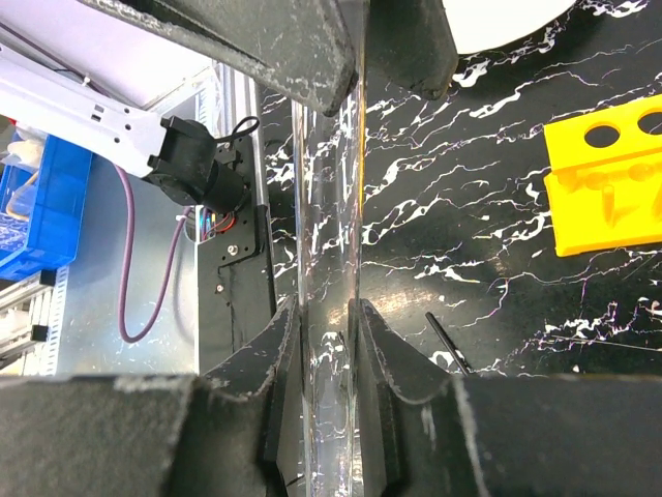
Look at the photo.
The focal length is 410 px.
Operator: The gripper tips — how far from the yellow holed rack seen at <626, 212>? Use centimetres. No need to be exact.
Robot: around 30 centimetres
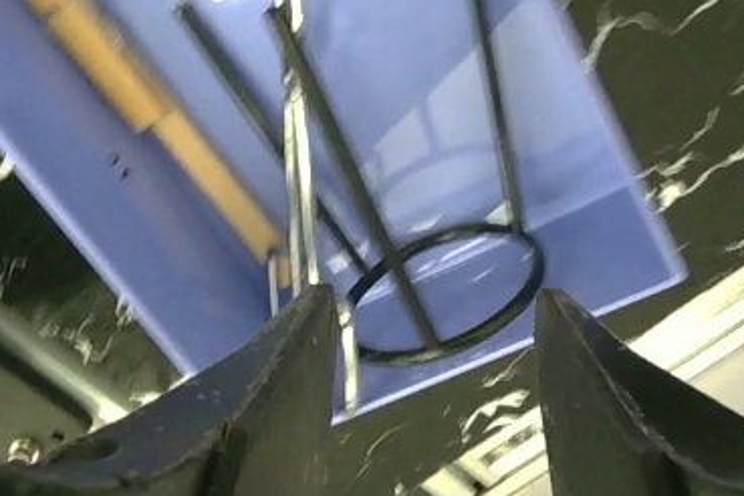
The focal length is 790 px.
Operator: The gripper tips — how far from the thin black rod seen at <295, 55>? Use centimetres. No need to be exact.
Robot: around 8 centimetres
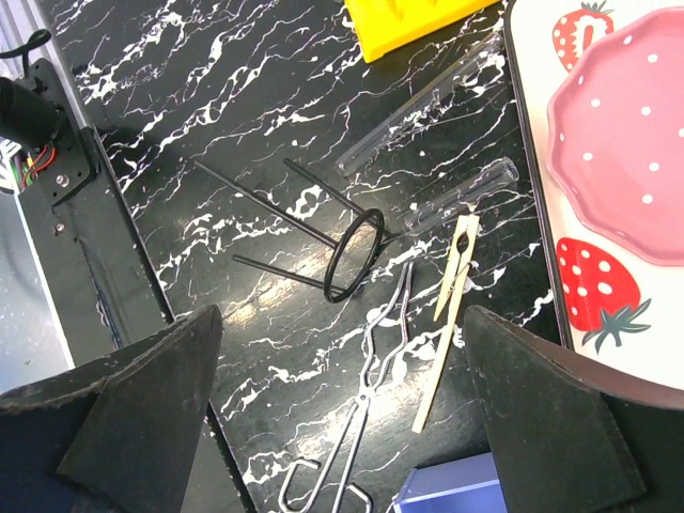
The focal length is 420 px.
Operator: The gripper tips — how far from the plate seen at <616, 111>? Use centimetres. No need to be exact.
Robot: around 30 centimetres
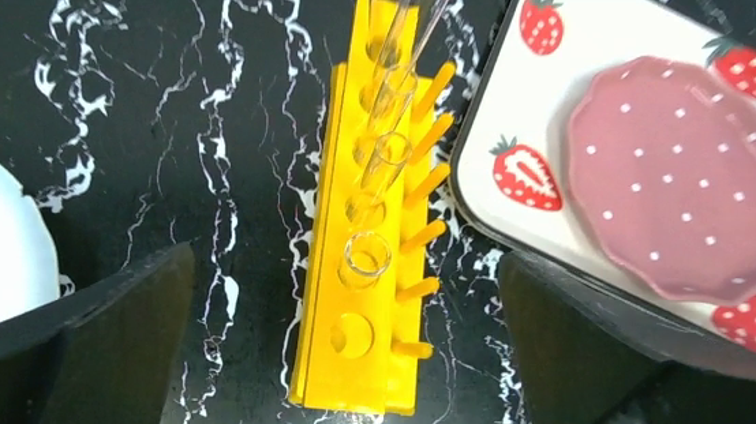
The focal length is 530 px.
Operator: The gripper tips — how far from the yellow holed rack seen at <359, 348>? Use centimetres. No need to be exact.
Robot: around 12 centimetres
